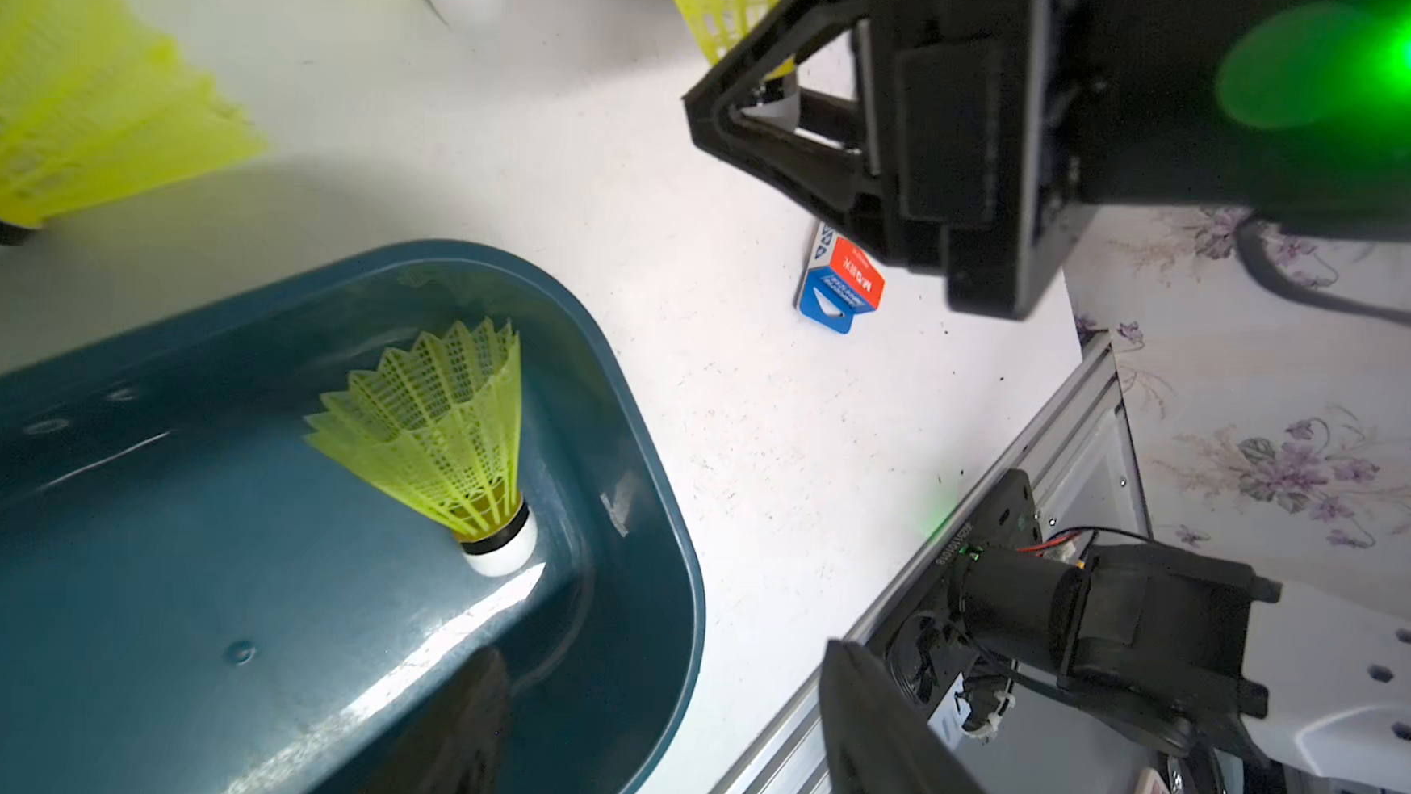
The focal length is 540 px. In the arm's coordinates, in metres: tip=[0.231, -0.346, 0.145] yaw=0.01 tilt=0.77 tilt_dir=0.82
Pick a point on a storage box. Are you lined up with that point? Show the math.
Storage box: pixel (159, 598)
Going straight down, the gripper lands at: (500, 541)
Error right in the image ≈ -0.088 m
Error up in the image ≈ -0.008 m
Image right, in the arm's axes = (cos(yaw), sin(yaw)) = (cos(0.01), sin(0.01)) = (1.000, 0.010)
Image up, in the arm's axes = (-sin(yaw), cos(yaw)) = (-0.010, 1.000)
Move = error right * image right + error up * image up = -0.088 * (1.000, 0.010) + (-0.008) * (-0.010, 1.000) = (-0.088, -0.009) m
Goal = tip + move = (0.231, -0.346) + (-0.088, -0.009) = (0.143, -0.355) m
Distance to move = sqrt((-0.088)^2 + (-0.009)^2) = 0.088 m
Lined up (within 0.02 m)? 0.088 >= 0.02, so no
